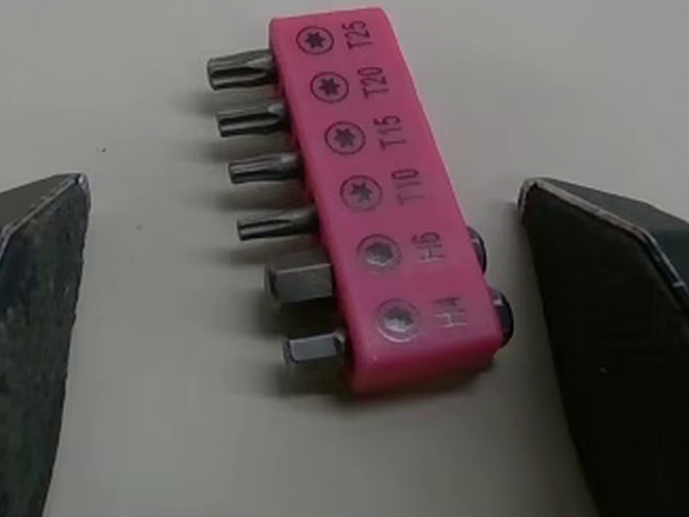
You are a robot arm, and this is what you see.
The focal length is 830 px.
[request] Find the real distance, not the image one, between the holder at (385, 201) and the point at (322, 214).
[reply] roughly 0.7 centimetres
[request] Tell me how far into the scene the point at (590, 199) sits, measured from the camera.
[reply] Estimated at 9.2 centimetres.
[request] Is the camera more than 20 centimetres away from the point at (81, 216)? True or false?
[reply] false
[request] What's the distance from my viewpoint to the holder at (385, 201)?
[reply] Looks like 9.2 centimetres.
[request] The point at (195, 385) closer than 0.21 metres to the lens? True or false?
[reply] true
